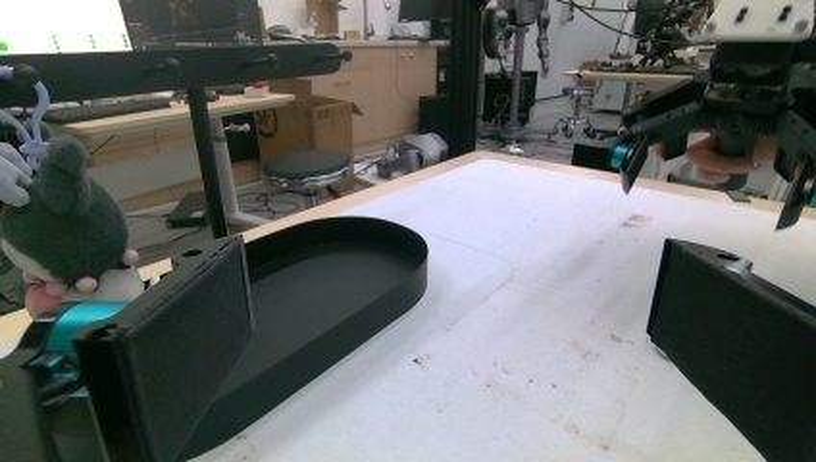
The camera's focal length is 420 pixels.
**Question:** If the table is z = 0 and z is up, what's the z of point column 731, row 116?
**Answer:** 146 millimetres

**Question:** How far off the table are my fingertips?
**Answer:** 147 millimetres

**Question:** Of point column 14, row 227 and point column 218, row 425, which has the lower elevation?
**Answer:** Point column 218, row 425

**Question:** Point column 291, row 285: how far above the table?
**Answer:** 0 millimetres

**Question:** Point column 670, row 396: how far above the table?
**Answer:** 0 millimetres

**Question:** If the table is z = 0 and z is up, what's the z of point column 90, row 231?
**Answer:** 109 millimetres

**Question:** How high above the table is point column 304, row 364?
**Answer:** 20 millimetres

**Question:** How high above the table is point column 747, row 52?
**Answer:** 188 millimetres

